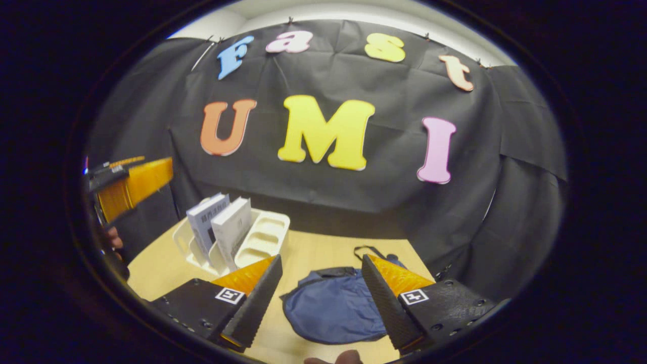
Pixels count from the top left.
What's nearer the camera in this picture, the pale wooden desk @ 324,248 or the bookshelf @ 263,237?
The bookshelf

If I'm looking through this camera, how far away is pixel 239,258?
38cm

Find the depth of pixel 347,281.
45cm

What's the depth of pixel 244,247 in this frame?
39cm

